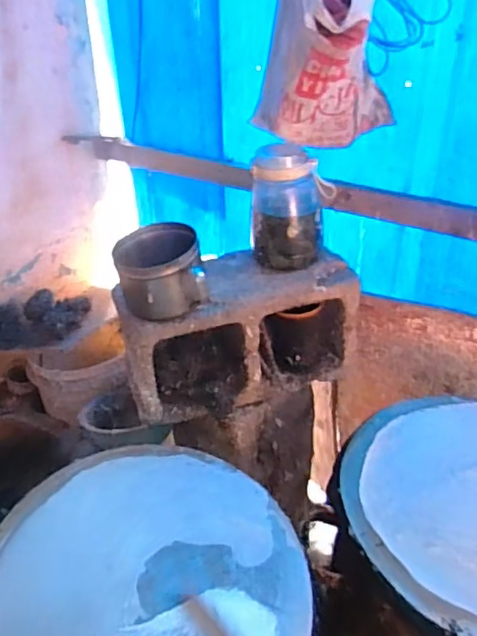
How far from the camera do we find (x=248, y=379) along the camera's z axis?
948 mm

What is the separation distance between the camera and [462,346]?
1.086 metres

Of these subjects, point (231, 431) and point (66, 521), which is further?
point (231, 431)

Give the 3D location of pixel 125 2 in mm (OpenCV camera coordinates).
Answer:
(-227, -634, 1065)

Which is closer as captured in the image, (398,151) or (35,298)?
(398,151)

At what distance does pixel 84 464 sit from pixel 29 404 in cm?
45.3

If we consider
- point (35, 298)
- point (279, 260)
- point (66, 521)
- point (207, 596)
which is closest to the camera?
point (207, 596)

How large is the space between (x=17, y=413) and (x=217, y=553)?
657mm

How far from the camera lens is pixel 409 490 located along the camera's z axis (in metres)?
0.769

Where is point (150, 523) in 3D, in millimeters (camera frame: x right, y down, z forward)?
(-111, 246, 702)

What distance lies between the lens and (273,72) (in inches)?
35.76

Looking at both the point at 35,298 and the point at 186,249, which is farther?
the point at 35,298

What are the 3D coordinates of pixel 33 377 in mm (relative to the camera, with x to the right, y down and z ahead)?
(-417, 119, 1111)

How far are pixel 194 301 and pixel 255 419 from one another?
267mm

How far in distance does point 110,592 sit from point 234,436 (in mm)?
373

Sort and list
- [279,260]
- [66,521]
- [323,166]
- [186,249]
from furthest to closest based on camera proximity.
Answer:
[323,166] → [279,260] → [186,249] → [66,521]

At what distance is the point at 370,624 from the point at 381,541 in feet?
0.468

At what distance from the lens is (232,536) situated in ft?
2.284

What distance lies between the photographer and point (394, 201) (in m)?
0.962

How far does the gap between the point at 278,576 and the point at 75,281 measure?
2.944 feet

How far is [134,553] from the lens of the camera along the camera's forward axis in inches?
26.39

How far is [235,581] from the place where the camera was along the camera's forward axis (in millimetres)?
657

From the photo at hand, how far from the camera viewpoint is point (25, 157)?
1.120m
